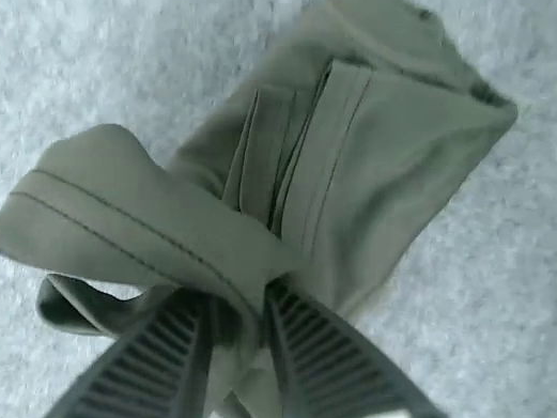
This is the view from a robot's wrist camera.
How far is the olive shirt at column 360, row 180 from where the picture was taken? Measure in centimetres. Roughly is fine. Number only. 22
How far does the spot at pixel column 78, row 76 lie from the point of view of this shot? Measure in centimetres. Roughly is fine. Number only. 27
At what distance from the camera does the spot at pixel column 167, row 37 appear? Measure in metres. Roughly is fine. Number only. 0.26
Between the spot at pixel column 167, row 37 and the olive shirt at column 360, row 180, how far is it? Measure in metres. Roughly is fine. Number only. 0.13
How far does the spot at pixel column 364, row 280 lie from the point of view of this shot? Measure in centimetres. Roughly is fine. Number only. 22
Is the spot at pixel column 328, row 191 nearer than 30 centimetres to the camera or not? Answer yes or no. Yes
